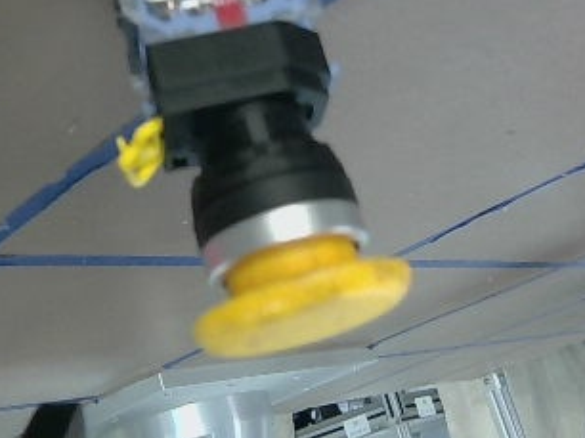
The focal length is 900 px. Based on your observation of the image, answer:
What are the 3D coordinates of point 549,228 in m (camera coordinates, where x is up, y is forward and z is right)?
(-0.005, 0.518, 0.148)

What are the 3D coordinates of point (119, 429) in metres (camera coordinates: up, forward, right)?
(-0.160, 0.682, -0.132)

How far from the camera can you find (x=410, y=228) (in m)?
0.427

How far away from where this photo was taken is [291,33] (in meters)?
0.159

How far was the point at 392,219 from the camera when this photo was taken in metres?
0.404

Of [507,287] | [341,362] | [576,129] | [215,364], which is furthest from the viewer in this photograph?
[341,362]

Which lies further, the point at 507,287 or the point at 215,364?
the point at 507,287

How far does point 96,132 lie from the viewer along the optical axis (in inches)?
9.26

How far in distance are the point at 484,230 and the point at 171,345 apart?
191mm

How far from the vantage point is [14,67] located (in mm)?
193

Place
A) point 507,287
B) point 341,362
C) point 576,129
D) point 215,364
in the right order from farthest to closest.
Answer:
point 341,362
point 507,287
point 215,364
point 576,129

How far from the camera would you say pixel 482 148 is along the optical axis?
34.1 cm

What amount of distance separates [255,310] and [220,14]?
0.176 feet

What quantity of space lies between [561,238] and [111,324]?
11.10 inches

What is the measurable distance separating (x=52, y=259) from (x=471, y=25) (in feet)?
0.559

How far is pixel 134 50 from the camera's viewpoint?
16.8 centimetres

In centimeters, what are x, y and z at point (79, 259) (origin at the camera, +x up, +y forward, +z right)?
(-1.5, 32.9, -7.9)

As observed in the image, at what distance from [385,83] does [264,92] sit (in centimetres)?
10.9

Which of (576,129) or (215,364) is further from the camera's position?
(215,364)

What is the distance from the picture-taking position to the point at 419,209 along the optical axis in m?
0.402

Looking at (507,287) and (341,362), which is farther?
(341,362)

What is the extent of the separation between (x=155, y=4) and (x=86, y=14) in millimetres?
31

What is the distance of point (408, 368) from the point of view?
3.325 feet
